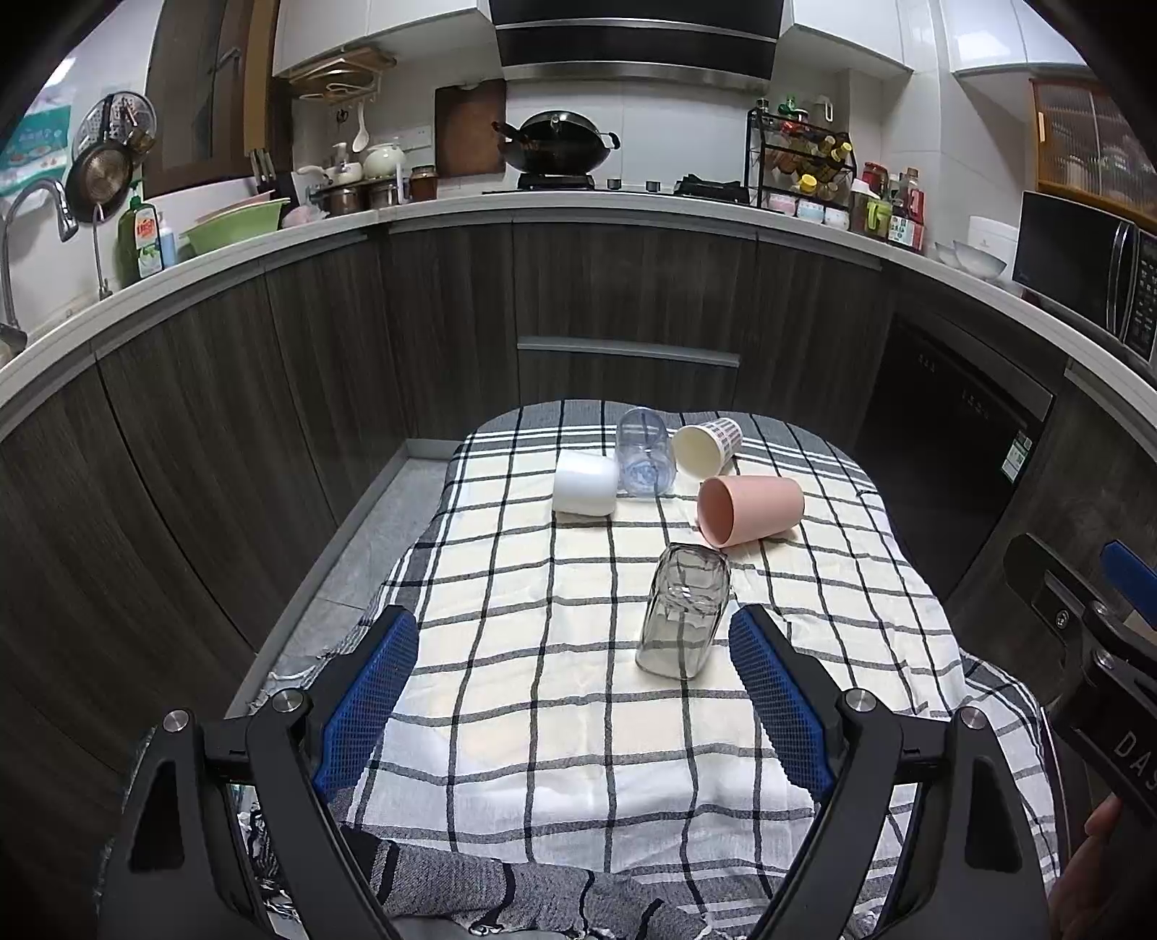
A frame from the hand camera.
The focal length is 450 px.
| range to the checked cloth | 28 cm. |
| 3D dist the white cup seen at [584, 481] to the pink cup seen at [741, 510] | 16 cm. |
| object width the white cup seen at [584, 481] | 6 cm. |
